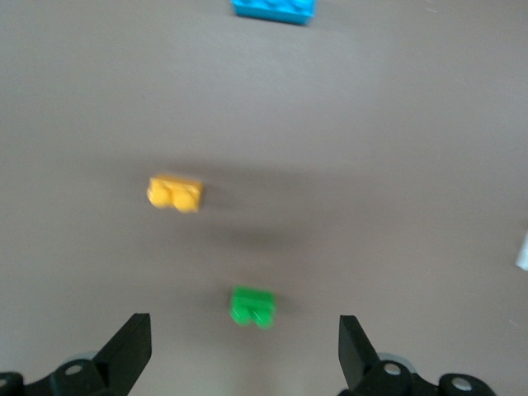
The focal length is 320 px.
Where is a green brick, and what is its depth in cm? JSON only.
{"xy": [253, 304], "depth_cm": 47.5}
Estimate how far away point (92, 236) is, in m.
0.473
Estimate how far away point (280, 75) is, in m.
0.425
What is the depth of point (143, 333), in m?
0.142
